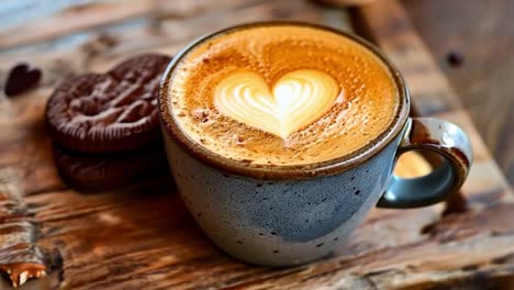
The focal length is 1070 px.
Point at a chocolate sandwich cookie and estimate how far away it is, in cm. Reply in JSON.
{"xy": [109, 108], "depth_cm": 44.1}
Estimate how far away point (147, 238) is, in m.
0.421
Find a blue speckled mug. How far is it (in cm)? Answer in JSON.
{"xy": [311, 189], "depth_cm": 36.7}
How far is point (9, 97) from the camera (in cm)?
47.4
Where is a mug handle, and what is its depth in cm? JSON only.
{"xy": [438, 177], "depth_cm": 41.6}
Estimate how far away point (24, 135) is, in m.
0.457
